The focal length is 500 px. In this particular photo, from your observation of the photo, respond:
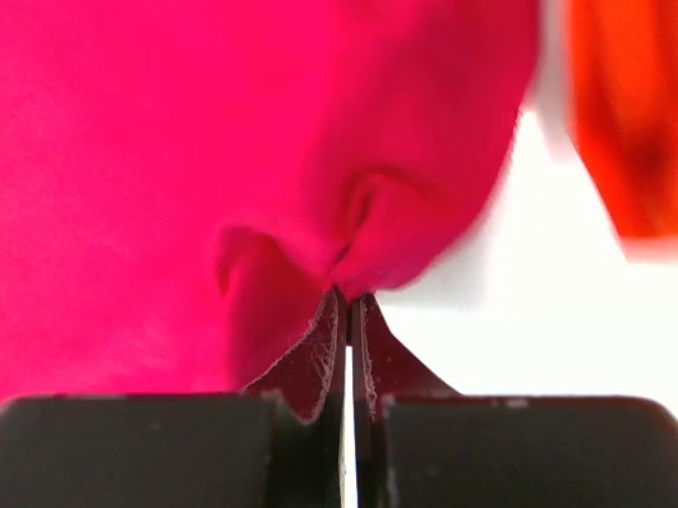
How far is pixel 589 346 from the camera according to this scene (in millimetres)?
146

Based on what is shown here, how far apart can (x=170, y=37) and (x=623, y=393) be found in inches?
6.60

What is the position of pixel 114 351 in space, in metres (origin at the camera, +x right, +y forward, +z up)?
(-0.081, 0.183, -0.035)

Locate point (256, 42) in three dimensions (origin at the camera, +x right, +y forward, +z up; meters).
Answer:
(-0.022, 0.129, 0.056)

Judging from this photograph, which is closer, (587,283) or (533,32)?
(533,32)

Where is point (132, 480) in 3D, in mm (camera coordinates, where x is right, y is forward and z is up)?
(-13, 32, -14)

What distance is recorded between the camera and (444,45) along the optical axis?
117 mm

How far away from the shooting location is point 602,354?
14.6 cm

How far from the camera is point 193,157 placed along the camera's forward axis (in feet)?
0.483

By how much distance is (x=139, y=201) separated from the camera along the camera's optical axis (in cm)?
15.7

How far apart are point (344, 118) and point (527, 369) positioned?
0.094 metres

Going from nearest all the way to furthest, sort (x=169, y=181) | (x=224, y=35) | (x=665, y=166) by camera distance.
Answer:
(x=665, y=166) → (x=224, y=35) → (x=169, y=181)

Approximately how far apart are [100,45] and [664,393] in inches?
7.62

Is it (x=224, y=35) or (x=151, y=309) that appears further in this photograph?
(x=151, y=309)

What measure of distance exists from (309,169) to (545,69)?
6.5 centimetres

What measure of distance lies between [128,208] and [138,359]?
0.058m

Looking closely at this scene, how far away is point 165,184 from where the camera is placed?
6.02 inches

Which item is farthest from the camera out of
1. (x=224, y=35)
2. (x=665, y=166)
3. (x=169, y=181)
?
(x=169, y=181)

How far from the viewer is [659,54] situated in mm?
103

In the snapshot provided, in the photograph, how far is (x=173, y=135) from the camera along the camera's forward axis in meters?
0.146

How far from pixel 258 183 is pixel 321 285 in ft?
0.114

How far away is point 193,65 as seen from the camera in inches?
5.36

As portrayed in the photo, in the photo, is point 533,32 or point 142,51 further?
point 142,51
